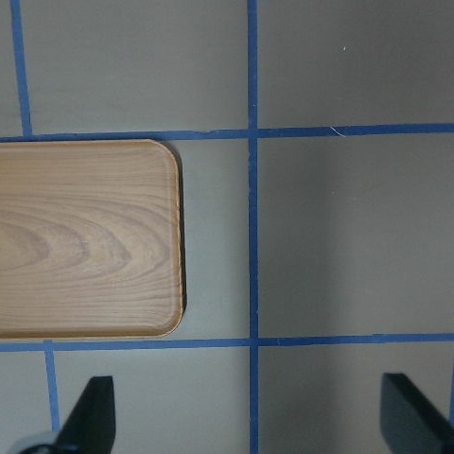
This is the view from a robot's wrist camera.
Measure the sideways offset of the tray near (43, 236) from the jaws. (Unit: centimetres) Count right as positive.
-20.1
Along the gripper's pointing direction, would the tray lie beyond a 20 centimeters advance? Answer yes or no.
Yes
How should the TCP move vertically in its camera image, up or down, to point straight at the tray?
up
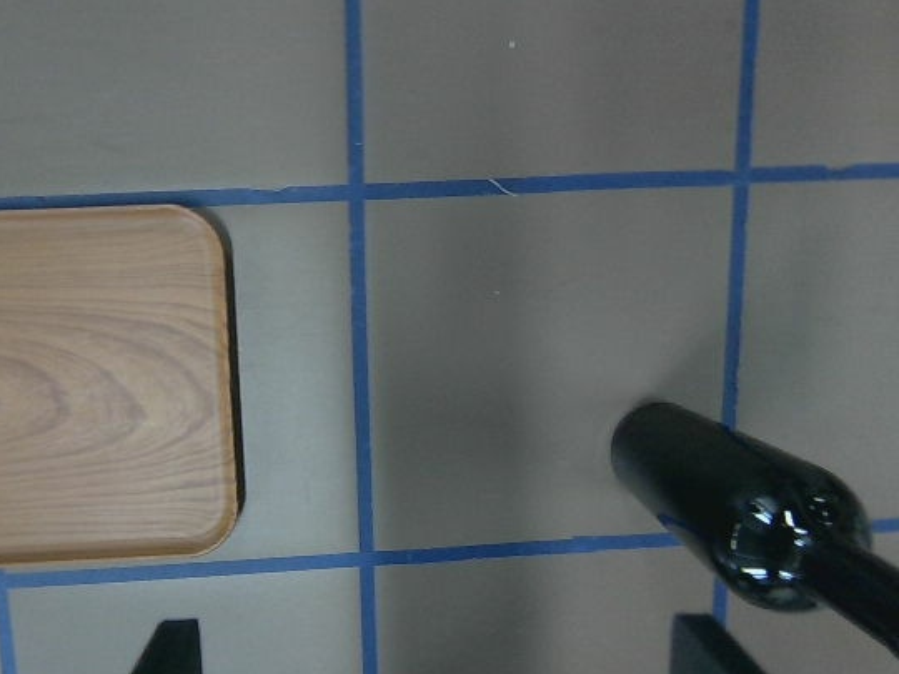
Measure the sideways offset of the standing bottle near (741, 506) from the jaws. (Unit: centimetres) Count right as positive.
16.0
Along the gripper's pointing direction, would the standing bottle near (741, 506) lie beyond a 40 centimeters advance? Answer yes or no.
No
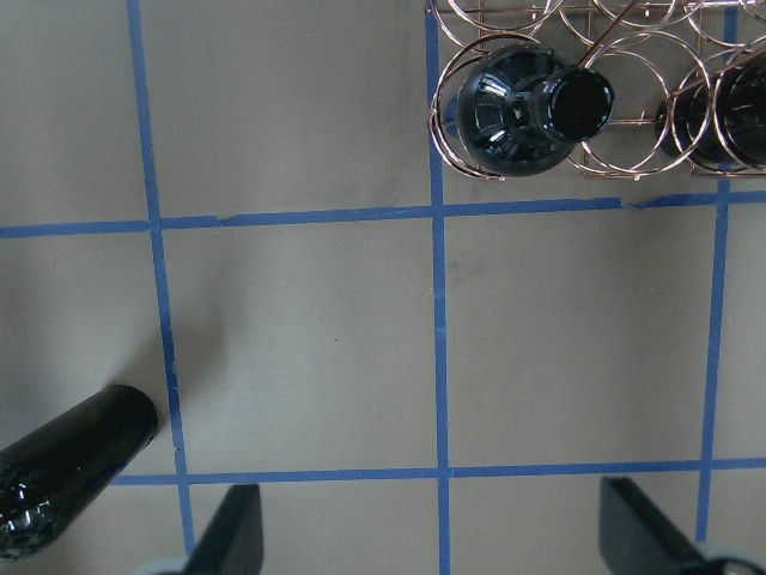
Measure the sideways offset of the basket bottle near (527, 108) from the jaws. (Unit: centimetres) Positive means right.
5.2
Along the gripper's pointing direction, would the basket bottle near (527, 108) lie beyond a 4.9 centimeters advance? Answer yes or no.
Yes
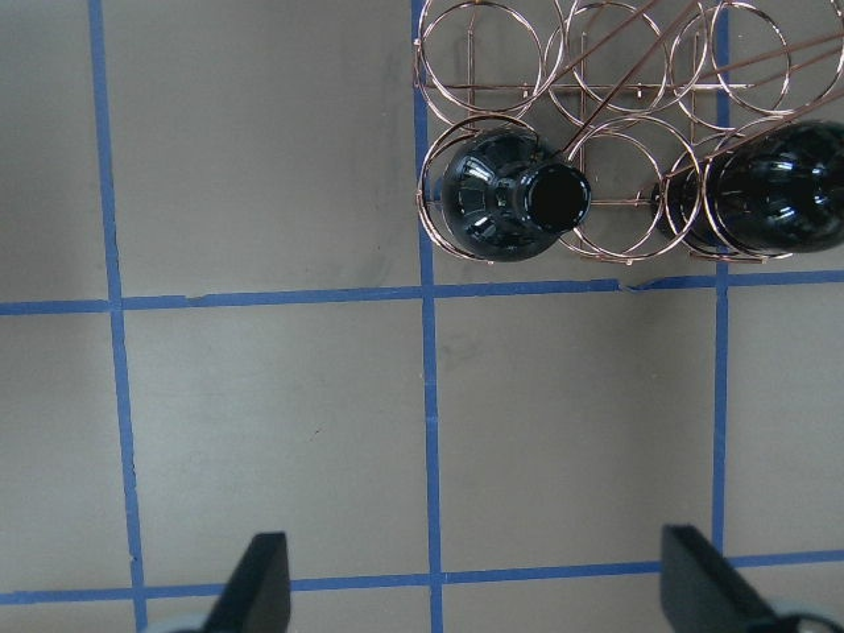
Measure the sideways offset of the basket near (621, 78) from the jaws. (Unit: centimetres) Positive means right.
14.0
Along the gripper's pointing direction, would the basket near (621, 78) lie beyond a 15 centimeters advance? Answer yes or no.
Yes
